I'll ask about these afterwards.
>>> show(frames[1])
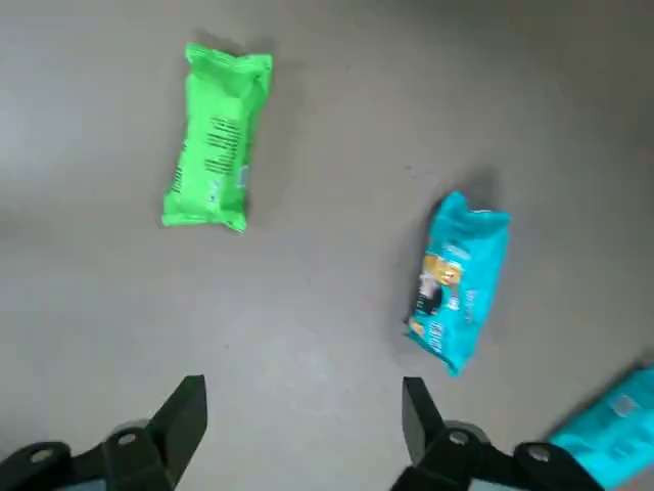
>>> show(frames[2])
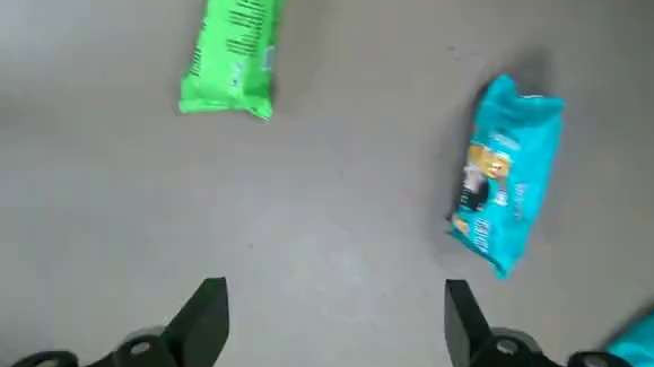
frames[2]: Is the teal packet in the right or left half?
right

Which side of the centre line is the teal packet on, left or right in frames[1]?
right

